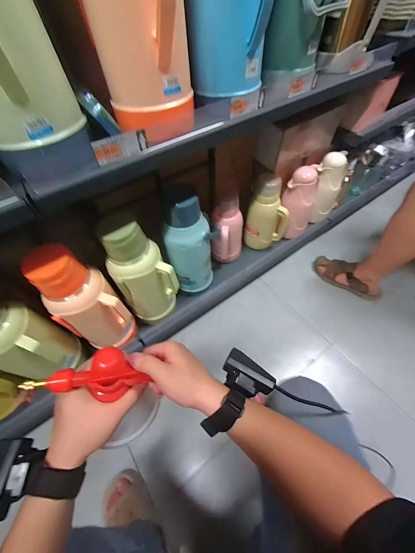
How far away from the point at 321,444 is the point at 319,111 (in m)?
0.839

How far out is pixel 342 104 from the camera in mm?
716

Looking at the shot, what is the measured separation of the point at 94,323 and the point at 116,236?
0.382m

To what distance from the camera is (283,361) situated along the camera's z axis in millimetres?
854

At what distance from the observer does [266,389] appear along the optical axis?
0.292 metres

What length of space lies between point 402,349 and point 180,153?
1062 mm

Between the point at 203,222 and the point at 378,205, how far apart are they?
3.418ft

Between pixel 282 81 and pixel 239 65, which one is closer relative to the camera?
pixel 239 65

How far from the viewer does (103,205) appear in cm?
58.8

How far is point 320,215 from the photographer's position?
3.250 feet

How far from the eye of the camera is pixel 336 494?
233mm

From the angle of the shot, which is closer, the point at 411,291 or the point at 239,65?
the point at 239,65

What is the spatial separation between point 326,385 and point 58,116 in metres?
1.010

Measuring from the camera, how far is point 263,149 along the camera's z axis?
779mm

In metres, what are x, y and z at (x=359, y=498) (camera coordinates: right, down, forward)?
(0.151, 0.220, 0.225)

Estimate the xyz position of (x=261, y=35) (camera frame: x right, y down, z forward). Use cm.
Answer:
(9.5, -42.6, 40.3)

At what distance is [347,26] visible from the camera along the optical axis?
55.2 cm

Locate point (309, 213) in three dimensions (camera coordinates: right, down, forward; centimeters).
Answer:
(42.2, -26.1, 93.9)

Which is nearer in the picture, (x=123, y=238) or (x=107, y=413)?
(x=107, y=413)

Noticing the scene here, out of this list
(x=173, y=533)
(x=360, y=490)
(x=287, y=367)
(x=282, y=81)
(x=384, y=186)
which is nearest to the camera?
(x=360, y=490)

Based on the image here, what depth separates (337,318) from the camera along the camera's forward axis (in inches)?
37.17

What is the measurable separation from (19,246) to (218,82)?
0.642 meters

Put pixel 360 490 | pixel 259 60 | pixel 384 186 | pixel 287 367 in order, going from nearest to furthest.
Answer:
pixel 360 490, pixel 259 60, pixel 287 367, pixel 384 186
